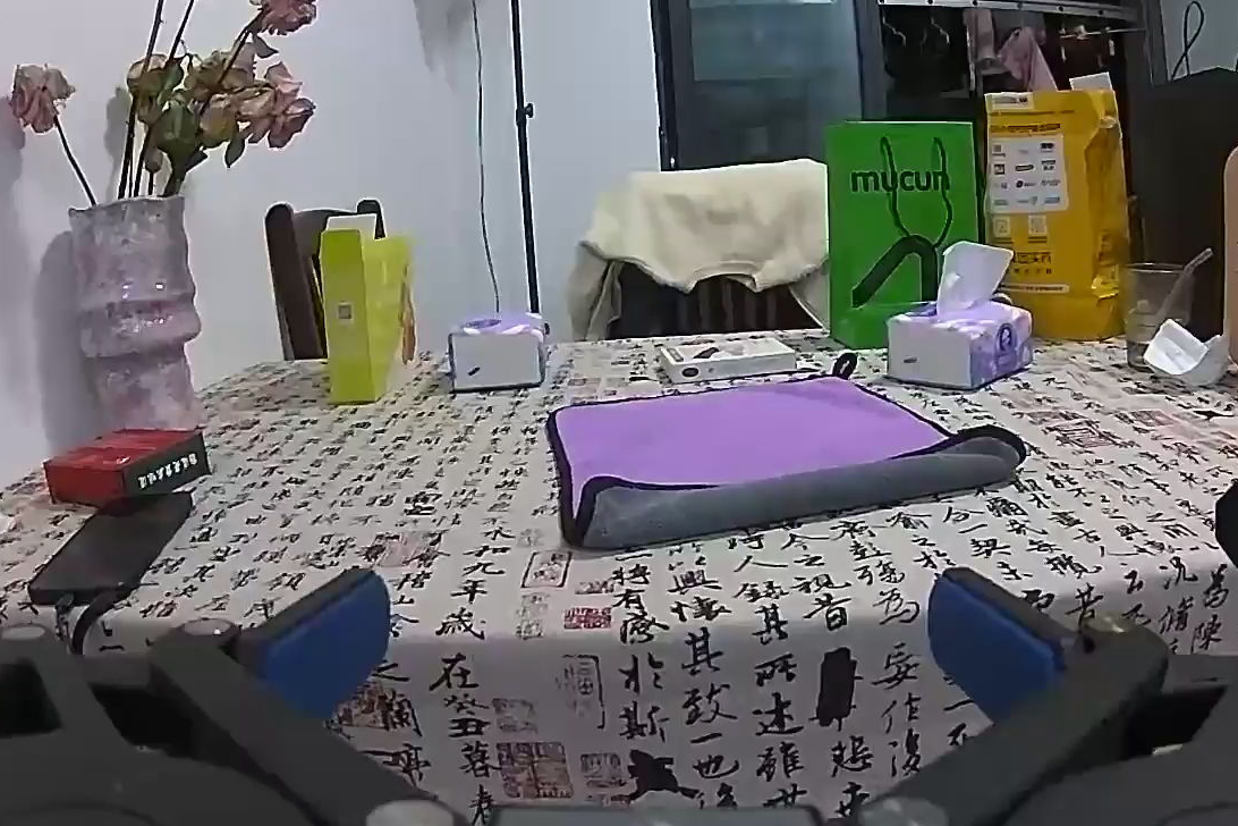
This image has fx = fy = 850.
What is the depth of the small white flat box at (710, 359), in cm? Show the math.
Real size ~ 14.3 cm
Endpoints: (659, 366), (794, 350)
Apparent size = sqrt((794 - 659)**2 + (366 - 350)**2) = 136 px
Depth = focal length * real size / apparent size = 850 * 14.3 / 136 = 89.4 cm
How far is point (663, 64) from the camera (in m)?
2.401
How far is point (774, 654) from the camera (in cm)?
37.2
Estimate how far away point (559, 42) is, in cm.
229.4
